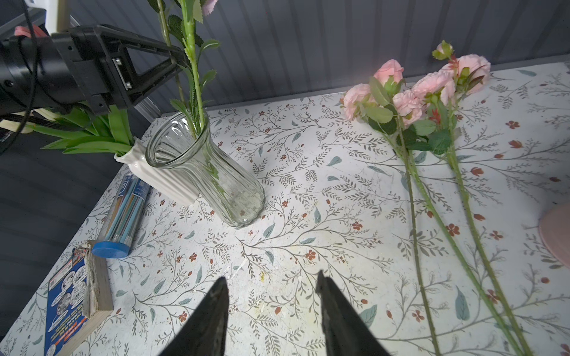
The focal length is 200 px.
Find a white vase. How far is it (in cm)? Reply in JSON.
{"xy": [169, 181], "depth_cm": 42.4}
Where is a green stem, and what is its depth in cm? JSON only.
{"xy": [485, 299], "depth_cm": 24.0}
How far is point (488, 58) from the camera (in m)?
0.400
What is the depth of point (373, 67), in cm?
47.0
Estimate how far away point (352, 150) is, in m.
0.417
